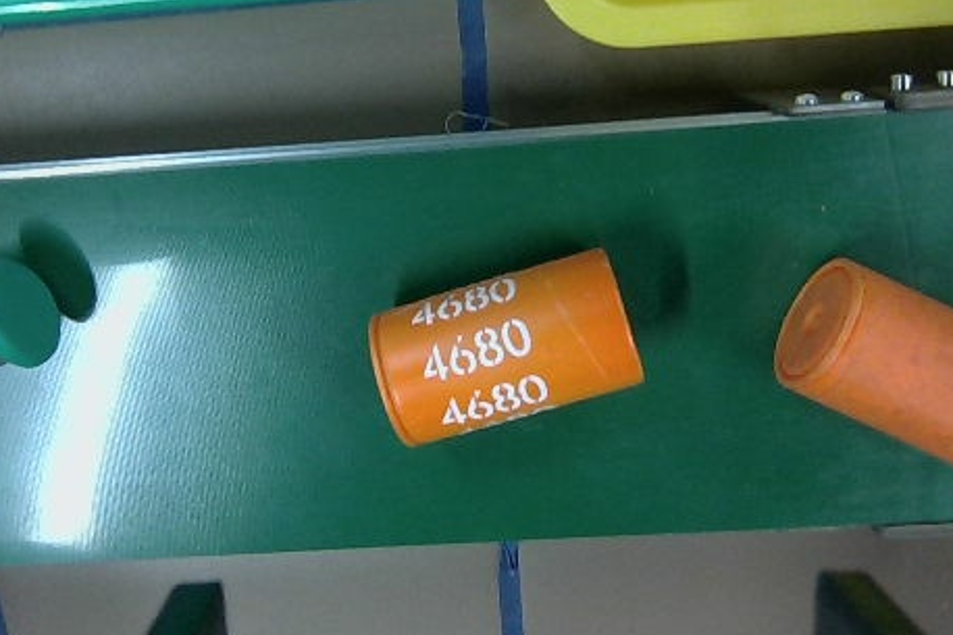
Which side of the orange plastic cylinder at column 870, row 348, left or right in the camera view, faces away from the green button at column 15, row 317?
right
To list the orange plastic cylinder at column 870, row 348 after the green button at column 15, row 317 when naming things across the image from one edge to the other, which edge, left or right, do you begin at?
left
